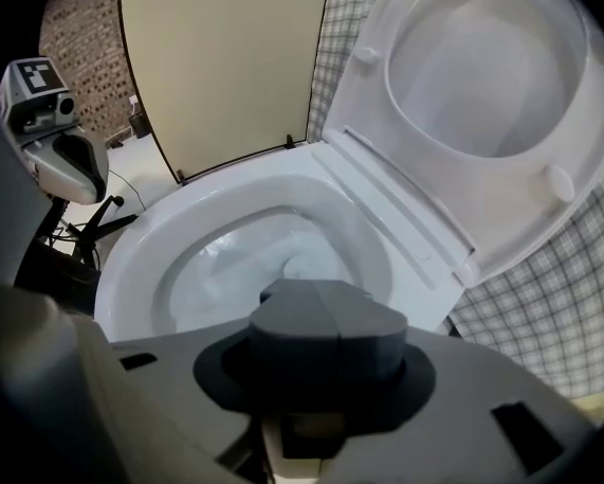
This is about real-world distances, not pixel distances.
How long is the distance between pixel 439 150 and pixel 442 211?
8.3 cm

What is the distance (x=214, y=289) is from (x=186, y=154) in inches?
30.77

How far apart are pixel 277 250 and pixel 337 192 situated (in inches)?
7.94

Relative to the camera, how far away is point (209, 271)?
31.6 centimetres

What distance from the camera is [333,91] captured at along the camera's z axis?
1.904 feet

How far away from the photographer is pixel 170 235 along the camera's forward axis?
0.665 feet

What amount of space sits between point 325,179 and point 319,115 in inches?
31.79

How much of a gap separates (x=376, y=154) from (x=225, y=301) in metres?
0.420

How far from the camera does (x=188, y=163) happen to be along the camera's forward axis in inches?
28.20

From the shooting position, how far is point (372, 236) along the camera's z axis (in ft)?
0.713

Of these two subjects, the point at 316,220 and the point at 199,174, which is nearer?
the point at 316,220

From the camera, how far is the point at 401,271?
7.12 inches

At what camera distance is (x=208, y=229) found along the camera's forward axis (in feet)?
0.822

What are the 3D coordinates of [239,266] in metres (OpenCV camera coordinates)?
(-0.142, 0.056, 0.352)

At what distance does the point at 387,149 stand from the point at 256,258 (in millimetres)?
342

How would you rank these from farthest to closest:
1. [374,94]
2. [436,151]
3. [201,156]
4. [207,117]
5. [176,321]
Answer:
1. [201,156]
2. [207,117]
3. [176,321]
4. [374,94]
5. [436,151]

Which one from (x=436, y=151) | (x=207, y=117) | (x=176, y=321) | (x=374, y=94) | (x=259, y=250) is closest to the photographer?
(x=436, y=151)

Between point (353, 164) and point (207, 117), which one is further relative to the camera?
point (207, 117)

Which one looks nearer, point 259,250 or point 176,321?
point 176,321

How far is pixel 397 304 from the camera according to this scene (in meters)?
0.161

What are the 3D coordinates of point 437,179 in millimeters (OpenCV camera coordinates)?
(181, -82, 162)

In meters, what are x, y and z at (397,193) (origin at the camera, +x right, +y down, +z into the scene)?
(0.141, -0.071, 0.206)

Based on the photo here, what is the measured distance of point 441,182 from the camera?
0.159 metres
